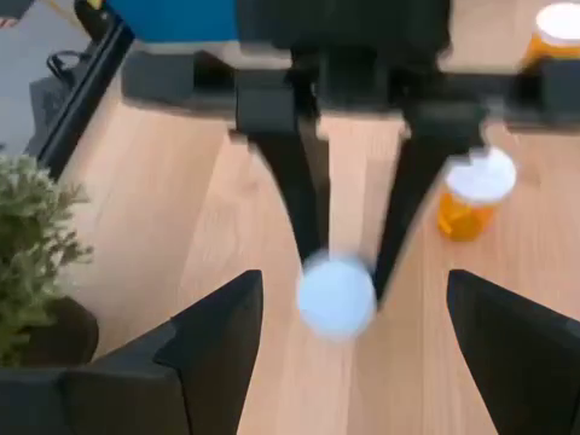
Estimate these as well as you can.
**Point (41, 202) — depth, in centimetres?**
20.6 cm

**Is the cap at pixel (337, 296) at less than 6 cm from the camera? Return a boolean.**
false

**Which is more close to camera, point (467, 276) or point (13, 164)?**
point (467, 276)

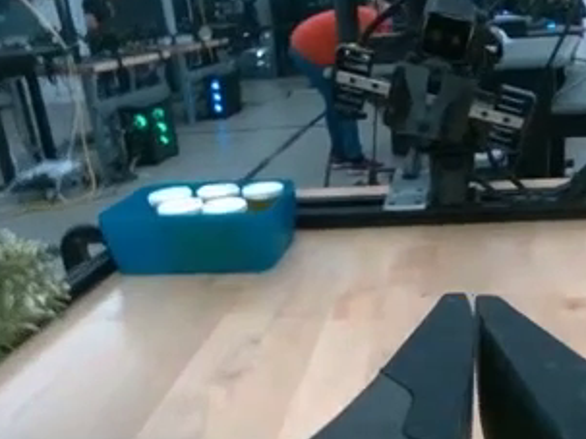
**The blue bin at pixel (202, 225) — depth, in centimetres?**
65.4 cm

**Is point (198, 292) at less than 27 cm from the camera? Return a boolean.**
false

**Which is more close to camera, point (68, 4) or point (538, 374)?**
point (538, 374)

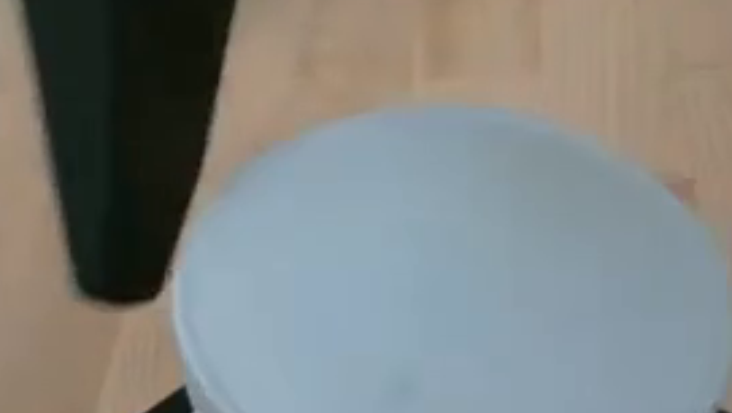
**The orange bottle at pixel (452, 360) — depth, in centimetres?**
6.5 cm

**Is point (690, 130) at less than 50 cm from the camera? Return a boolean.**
true

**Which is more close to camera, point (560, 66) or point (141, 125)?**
point (141, 125)

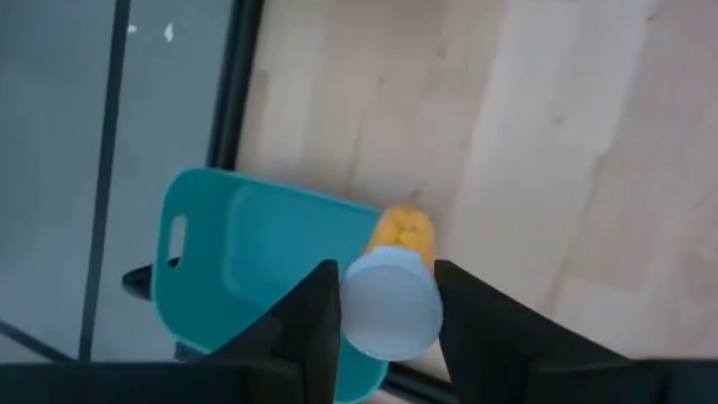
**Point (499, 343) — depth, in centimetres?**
6.7 cm

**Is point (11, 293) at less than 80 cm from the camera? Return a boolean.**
false

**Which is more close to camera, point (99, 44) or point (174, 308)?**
point (174, 308)

